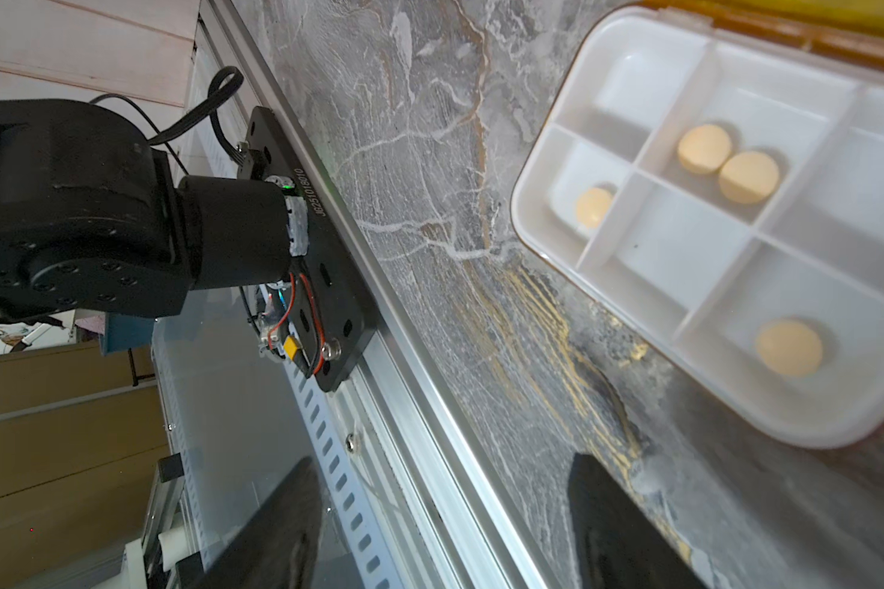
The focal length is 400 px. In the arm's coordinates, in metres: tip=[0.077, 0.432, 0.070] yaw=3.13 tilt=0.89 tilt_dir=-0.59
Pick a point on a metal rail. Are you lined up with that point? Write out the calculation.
Metal rail: at (395, 332)
Going straight down, the gripper lands at: (574, 410)
Error right in the image ≈ -0.099 m
Error up in the image ≈ 0.009 m
Image right, in the arm's axes = (cos(yaw), sin(yaw)) = (cos(3.13), sin(3.13)) = (-1.000, 0.012)
Image up, in the arm's axes = (-sin(yaw), cos(yaw)) = (-0.012, -1.000)
Move = error right · image right + error up · image up = -0.099 · (-1.000, 0.012) + 0.009 · (-0.012, -1.000) = (0.099, -0.010) m
Goal = tip + move = (0.077, 0.432) + (0.099, -0.010) = (0.176, 0.422) m
Length of the move = √(0.099² + (-0.010)²) = 0.100 m
Lined up (within 0.02 m)? 0.100 ≥ 0.02, so no
